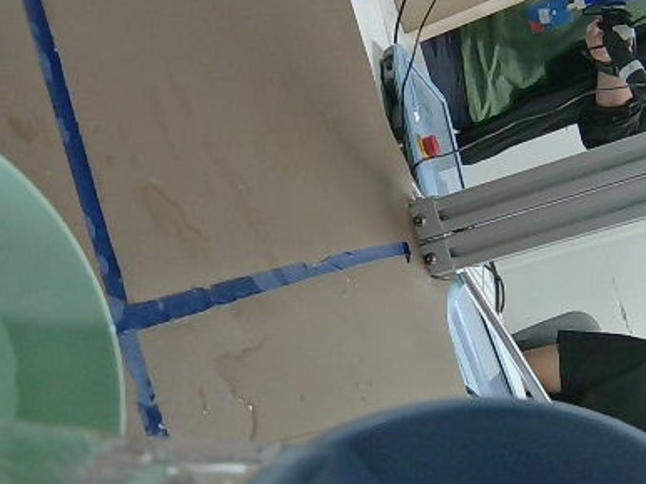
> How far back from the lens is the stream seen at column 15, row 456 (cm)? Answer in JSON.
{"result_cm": 20.6}
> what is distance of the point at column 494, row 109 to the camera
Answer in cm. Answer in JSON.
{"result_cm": 159.0}
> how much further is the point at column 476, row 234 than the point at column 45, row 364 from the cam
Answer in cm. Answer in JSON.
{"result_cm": 39.8}
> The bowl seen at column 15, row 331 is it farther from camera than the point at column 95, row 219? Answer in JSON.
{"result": false}
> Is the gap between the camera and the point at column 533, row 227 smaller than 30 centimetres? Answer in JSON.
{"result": false}
